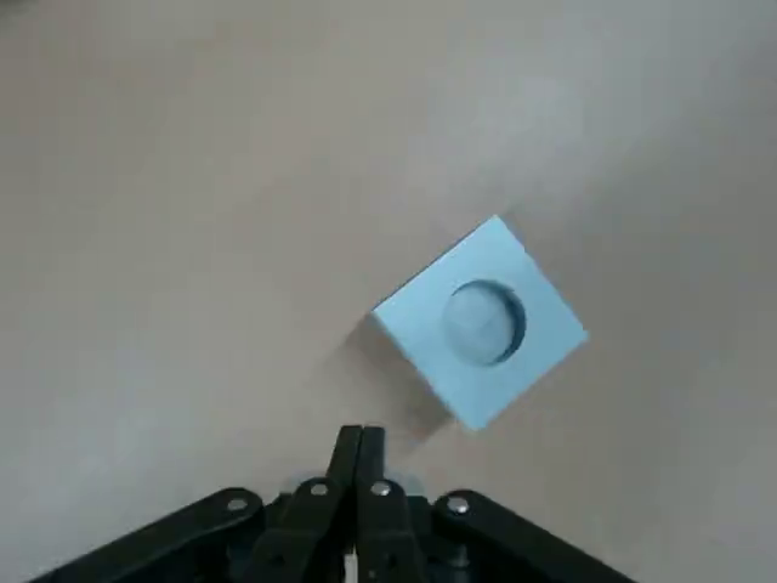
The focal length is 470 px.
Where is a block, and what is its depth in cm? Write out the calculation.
Position in the image: (478, 337)
Opposite edges: (421, 374), (544, 275)
Apparent size = sqrt((544 - 421)**2 + (374 - 275)**2) = 158 px
True size ~ 9.3 cm
Distance from the camera = focal length * true size / apparent size = 470 * 9.3 / 158 = 27.7 cm
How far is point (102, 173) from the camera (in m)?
0.341
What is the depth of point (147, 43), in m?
0.344
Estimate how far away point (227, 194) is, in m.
0.347
